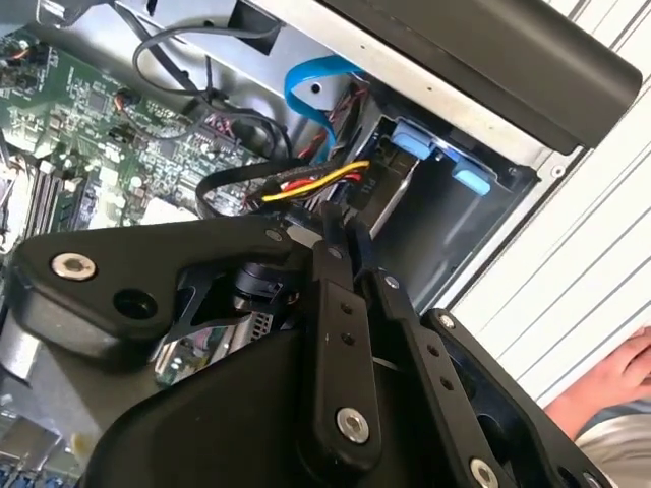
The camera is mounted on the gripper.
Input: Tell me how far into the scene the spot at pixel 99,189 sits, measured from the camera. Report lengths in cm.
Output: 32.7 cm
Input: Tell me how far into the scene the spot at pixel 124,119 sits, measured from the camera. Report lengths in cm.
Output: 30.1 cm
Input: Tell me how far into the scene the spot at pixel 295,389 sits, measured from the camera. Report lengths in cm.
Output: 7.4 cm
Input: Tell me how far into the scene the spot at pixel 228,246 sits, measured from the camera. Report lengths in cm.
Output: 9.7 cm
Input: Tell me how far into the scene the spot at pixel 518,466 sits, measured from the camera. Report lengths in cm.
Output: 8.4 cm
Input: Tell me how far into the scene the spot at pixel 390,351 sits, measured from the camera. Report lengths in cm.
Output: 9.7 cm
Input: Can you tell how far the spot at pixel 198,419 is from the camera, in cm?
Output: 6.0 cm
